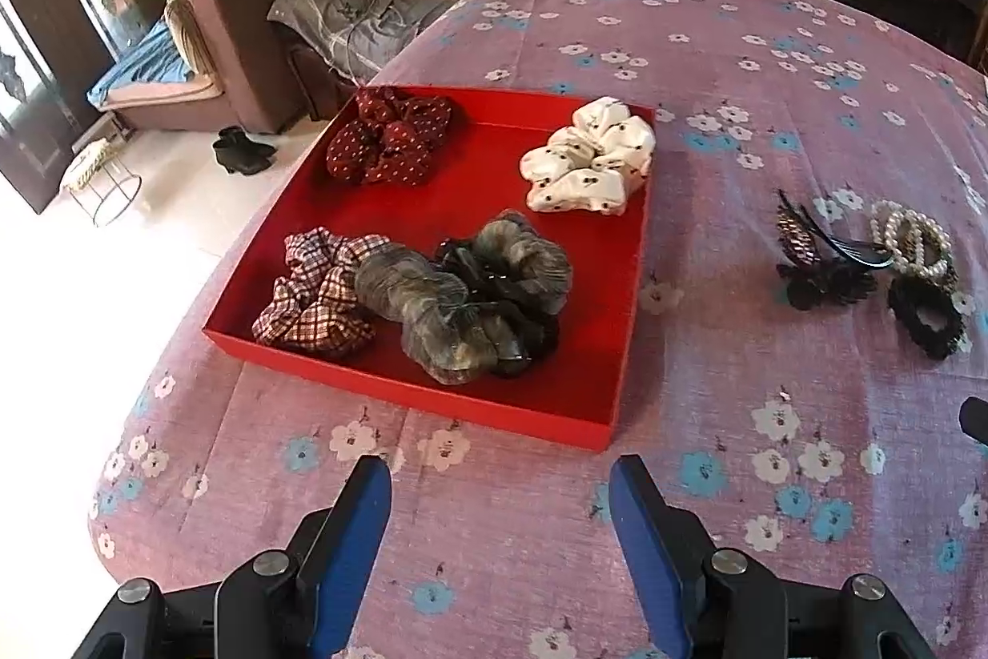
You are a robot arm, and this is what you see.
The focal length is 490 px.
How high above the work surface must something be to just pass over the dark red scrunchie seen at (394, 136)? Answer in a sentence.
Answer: The top of the dark red scrunchie seen at (394, 136) is 44mm above the work surface.
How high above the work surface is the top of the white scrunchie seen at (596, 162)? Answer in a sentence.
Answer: Measured up from the work surface, the highest point of the white scrunchie seen at (596, 162) is at 46mm.
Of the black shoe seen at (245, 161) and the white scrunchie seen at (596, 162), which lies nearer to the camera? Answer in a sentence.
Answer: Between the black shoe seen at (245, 161) and the white scrunchie seen at (596, 162), the one closer to the camera is the white scrunchie.
